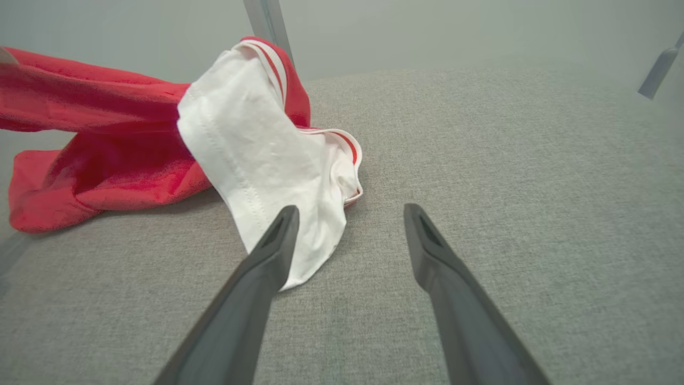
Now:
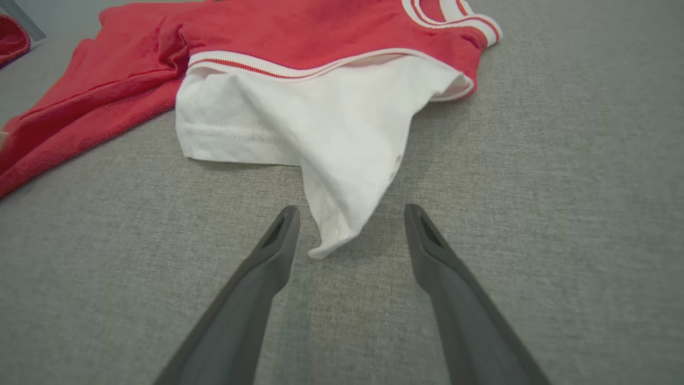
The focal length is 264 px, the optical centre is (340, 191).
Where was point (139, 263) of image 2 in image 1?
[102, 337]
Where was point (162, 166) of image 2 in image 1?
[118, 254]
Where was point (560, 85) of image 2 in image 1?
[410, 154]
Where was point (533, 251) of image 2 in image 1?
[387, 274]
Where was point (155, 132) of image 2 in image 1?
[111, 227]
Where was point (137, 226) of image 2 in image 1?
[99, 307]
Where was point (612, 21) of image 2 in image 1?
[451, 100]
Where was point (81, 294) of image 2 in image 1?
[53, 371]
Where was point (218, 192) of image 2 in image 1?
[165, 269]
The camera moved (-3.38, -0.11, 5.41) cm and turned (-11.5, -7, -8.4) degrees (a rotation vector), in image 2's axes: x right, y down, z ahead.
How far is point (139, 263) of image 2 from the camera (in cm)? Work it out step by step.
Same point in image 1: (102, 337)
Lens distortion: too large to triangulate
Estimated depth ≈ 12.0 cm
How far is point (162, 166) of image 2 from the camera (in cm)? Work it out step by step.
Same point in image 1: (118, 254)
Lens distortion: small
Corrected for the turn = (118, 254) rotated by (11.5, 7, 8.4) degrees = (168, 170)
Disparity in x = 168 − 162 = 6 px, too small to triangulate
Estimated depth ≈ 15.0 cm
